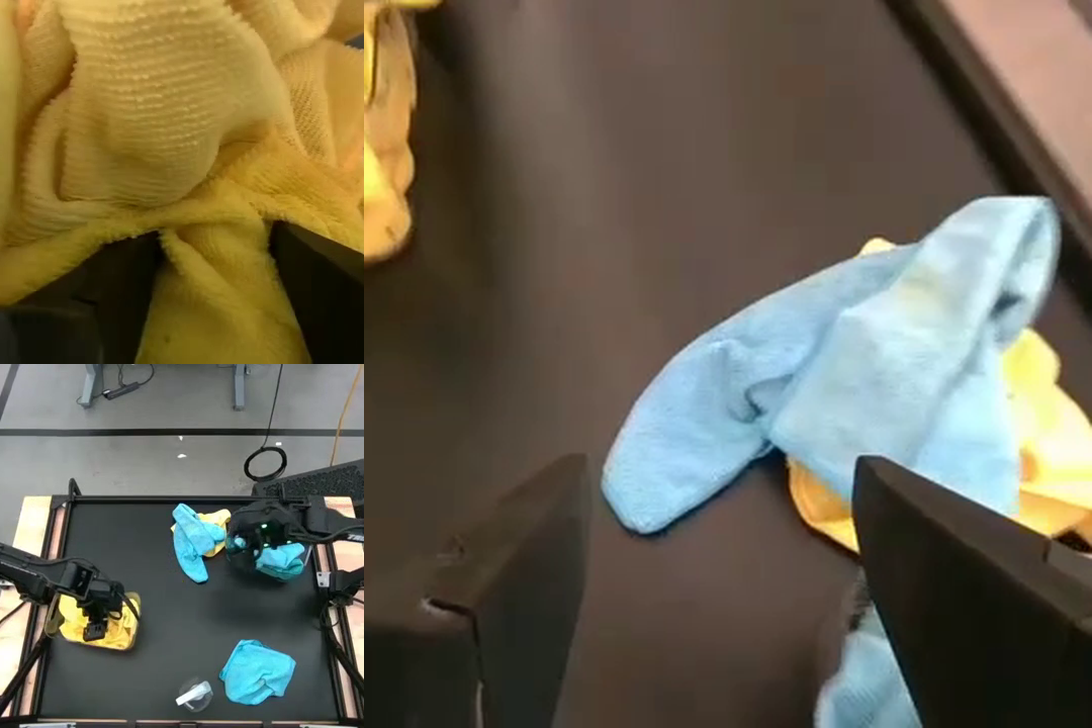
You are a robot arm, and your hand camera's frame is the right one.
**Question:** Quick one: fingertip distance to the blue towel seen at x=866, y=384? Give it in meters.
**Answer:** I estimate 0.215 m.

